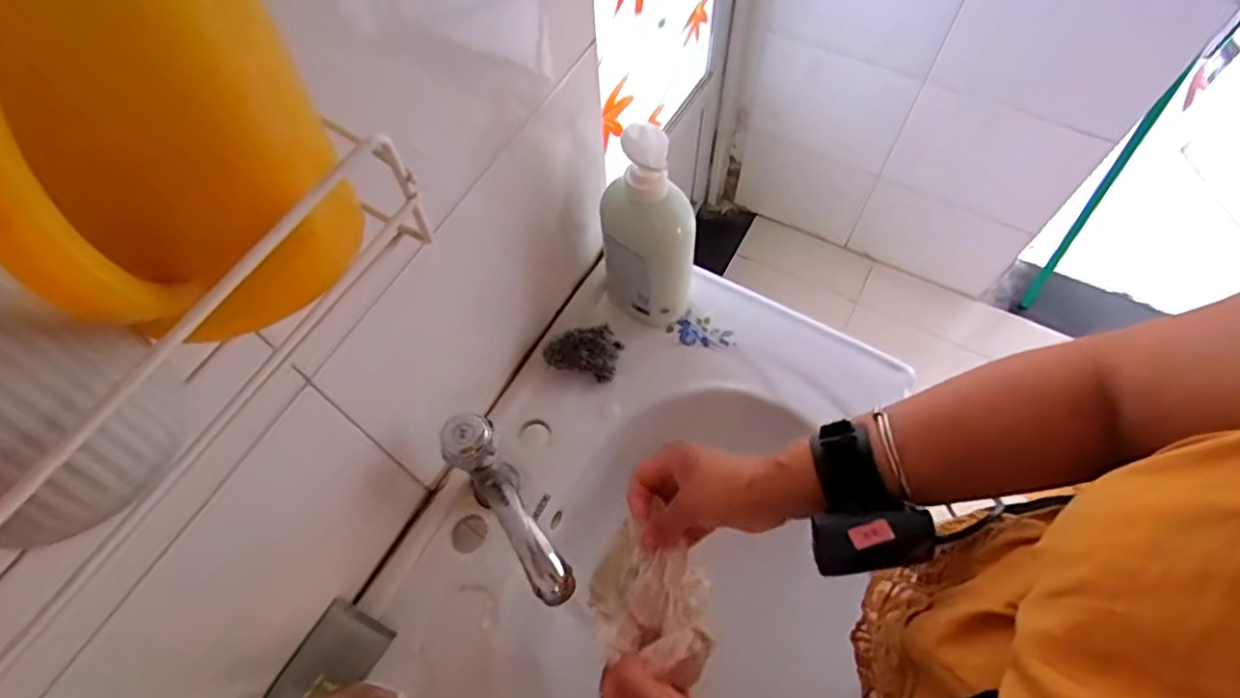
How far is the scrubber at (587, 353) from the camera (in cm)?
63.1
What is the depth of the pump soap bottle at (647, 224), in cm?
59.0
